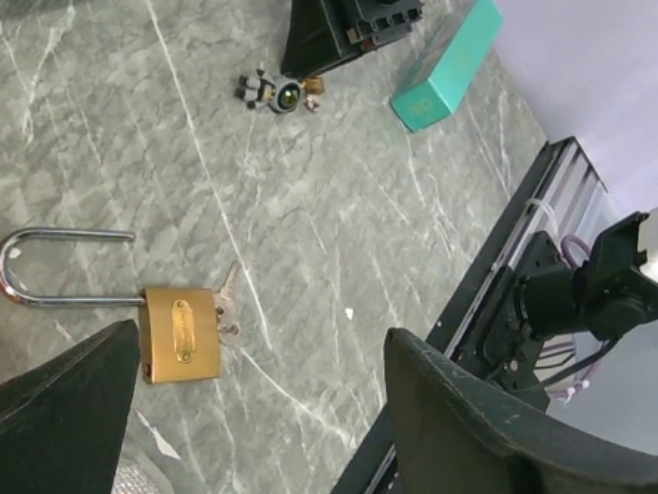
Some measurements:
> sideways move needed to align with the padlock located at (178,324)?
[A] left by 58 mm [B] right by 58 mm
[A]
> How far forward along the gripper's pointing direction does the padlock located at (178,324) sit relative to the gripper's fingertips?
[A] 180 mm [B] 289 mm [C] 112 mm
[C]
